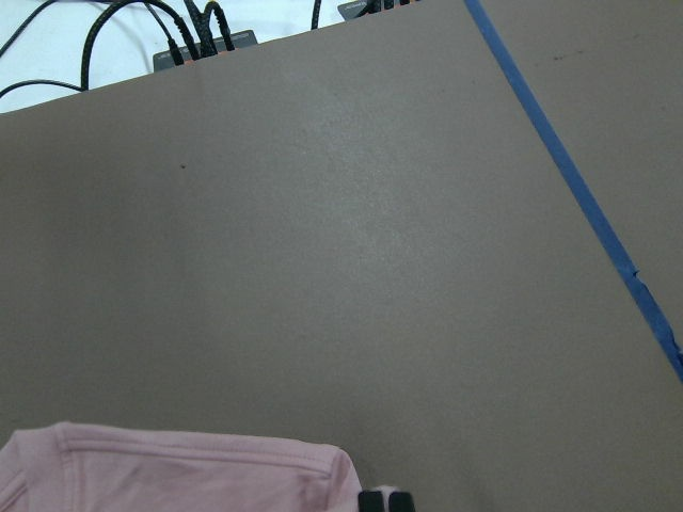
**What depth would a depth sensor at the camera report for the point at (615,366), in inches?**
9.7

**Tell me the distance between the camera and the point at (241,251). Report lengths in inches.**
10.8

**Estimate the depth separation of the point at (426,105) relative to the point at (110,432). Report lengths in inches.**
2.9

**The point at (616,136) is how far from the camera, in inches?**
11.8

